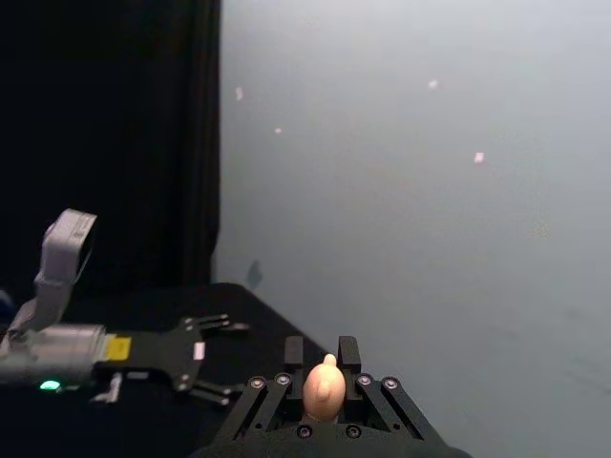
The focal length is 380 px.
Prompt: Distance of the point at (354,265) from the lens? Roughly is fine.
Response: 0.60 m.

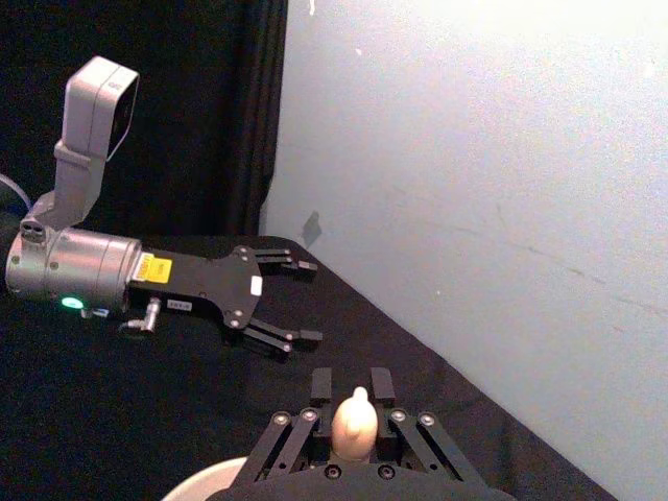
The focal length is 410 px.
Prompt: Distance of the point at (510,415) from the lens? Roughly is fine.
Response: 0.45 m.

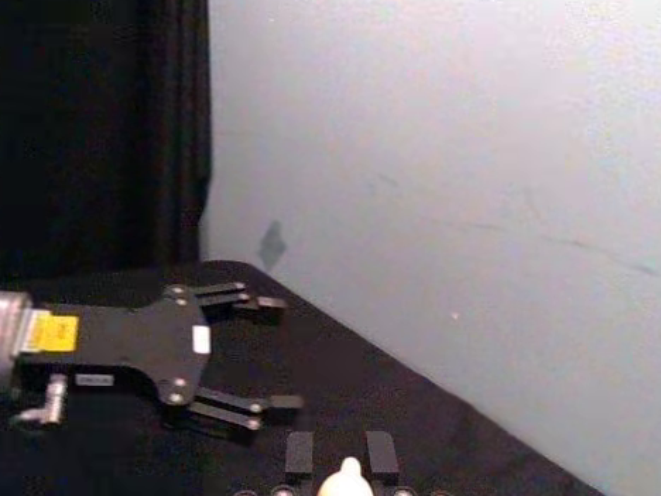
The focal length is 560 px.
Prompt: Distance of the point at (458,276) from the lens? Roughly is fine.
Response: 0.53 m.

